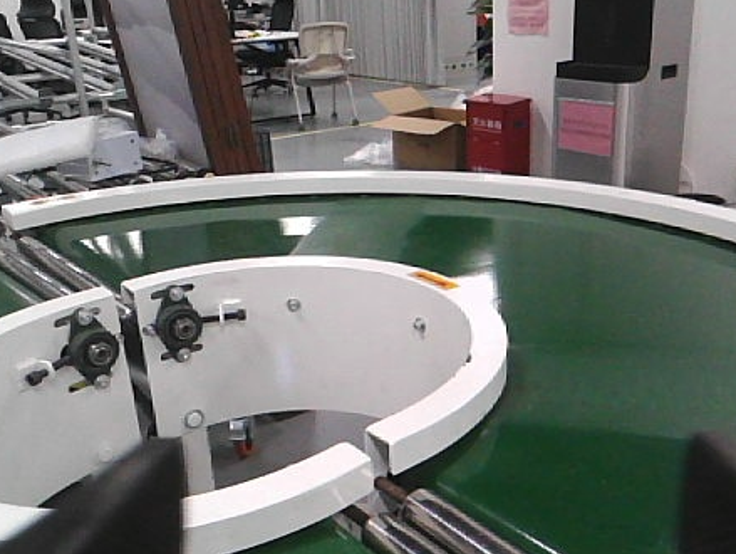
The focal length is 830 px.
What is the true 3D distance from the surface at column 331, row 177 to the surface at column 540, row 474? Tell me briefly.
Answer:
~3 ft
Work out how far the surface at column 331, row 177 is from the camera's viewpoint. Answer in a sentence.
Answer:
Its depth is about 5 ft.
In three-dimensional space, how far apart are the surface at column 74, row 269 and the surface at column 136, row 22? Tell me briefly.
Answer:
Approximately 4 ft.
Could you estimate how far the surface at column 731, row 26 is from the camera? Tell me briefly.
Answer:
11 ft, roughly.
The surface at column 74, row 269 or the surface at column 136, row 22: which one is farther away from the camera? Answer in a sentence.
Answer:
The surface at column 136, row 22 is further.
Estimate the camera's range to the surface at column 264, row 417. Tell me briefly.
Answer:
About 4 ft.
Is the surface at column 540, row 474 out past 1.7 ft from the camera? Return a boolean.
Answer:
True
